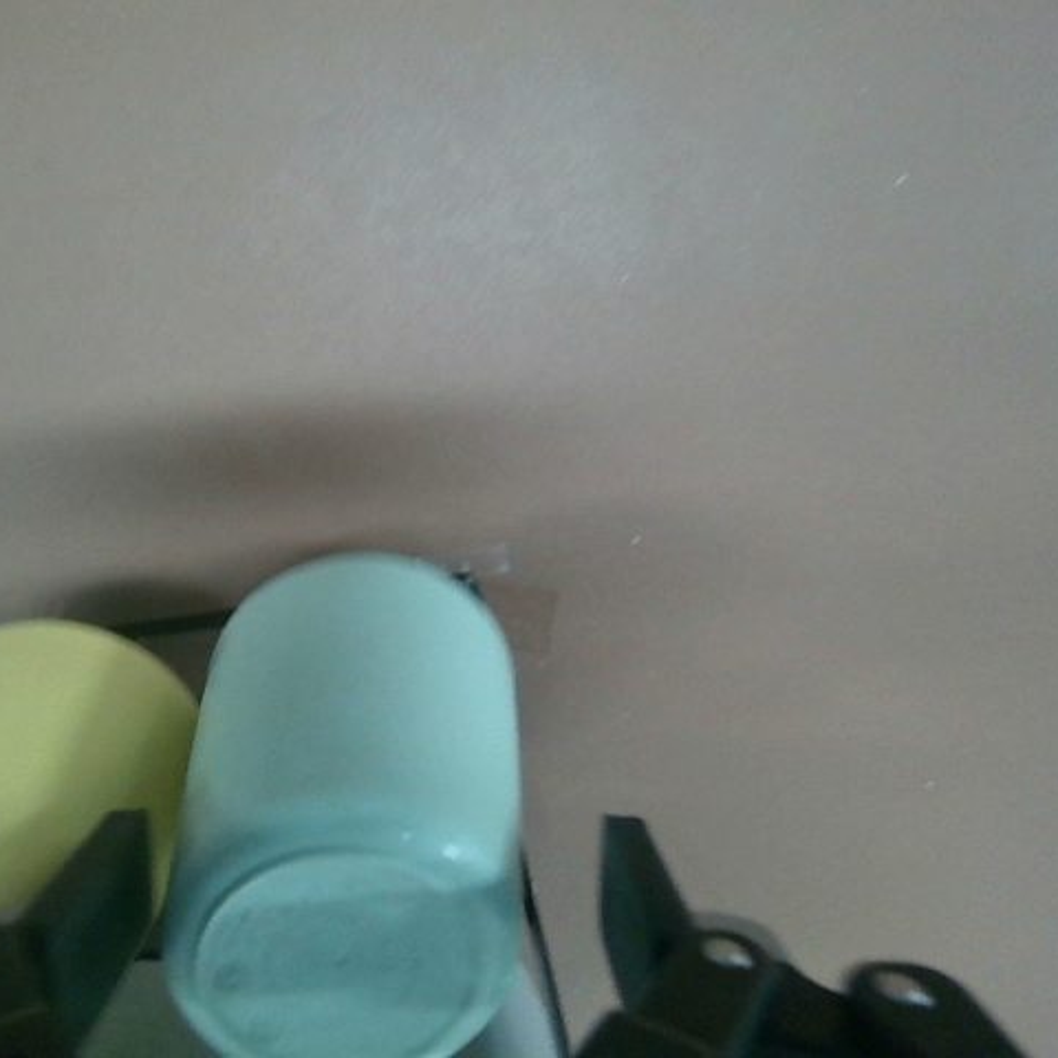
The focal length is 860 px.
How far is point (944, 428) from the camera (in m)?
0.284
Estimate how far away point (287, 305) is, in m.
0.262
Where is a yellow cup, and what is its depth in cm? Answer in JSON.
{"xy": [45, 726], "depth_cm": 16.7}
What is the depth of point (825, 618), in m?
0.297
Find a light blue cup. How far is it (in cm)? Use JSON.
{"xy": [342, 920], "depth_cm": 13.7}
